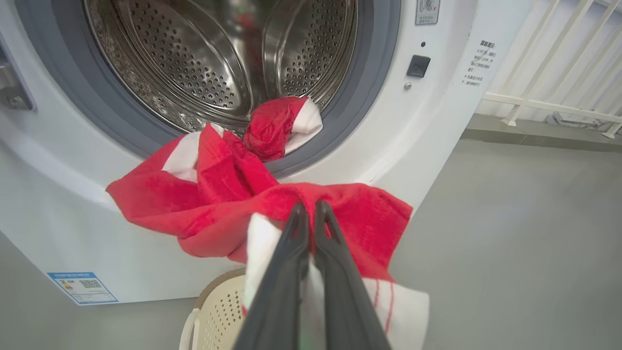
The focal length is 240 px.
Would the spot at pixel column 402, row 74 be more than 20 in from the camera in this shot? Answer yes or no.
no

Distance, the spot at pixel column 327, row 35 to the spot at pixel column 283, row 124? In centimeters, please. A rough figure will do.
Just about 35 cm.

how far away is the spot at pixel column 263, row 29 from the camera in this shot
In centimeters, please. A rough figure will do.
About 51 cm from the camera.

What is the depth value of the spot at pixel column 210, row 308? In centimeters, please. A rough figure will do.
Depth: 37 cm.

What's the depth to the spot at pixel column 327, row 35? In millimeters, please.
The spot at pixel column 327, row 35 sits about 537 mm away.

